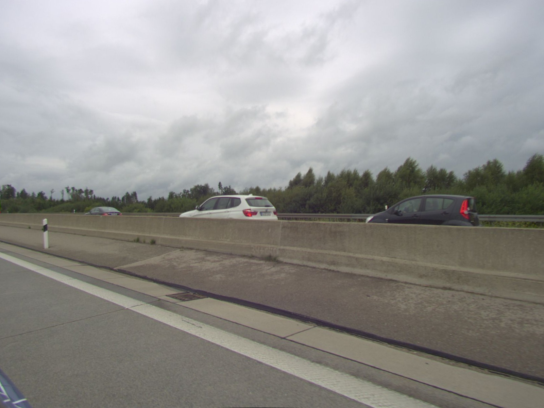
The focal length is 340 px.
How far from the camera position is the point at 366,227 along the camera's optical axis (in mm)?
6327

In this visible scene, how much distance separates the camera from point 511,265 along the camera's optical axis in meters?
4.79

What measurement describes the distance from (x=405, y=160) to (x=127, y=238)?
163 feet

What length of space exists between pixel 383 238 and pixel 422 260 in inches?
28.9

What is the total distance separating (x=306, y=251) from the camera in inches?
280

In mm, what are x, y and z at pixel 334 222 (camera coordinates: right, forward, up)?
(1256, 6859, -358)

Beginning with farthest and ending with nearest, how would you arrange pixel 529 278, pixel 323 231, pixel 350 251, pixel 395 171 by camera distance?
1. pixel 395 171
2. pixel 323 231
3. pixel 350 251
4. pixel 529 278

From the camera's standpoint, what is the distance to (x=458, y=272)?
516cm

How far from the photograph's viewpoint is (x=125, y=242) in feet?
40.0

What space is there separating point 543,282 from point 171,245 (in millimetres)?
8784

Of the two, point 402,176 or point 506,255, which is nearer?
point 506,255

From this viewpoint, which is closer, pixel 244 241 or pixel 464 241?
pixel 464 241

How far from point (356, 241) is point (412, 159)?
168 feet

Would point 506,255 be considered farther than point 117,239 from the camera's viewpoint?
No

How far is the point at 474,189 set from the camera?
40568 mm

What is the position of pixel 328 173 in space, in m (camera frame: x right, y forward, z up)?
(11.15, 67.79, 5.84)

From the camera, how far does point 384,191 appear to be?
45.3 meters

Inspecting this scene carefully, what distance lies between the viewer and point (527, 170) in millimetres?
44116

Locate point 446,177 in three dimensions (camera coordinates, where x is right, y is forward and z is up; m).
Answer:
(27.46, 54.44, 4.04)

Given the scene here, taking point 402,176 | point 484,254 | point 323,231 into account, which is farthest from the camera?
point 402,176

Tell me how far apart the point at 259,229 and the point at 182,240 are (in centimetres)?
309

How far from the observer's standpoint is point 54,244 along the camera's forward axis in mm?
13571

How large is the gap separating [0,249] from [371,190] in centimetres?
4288
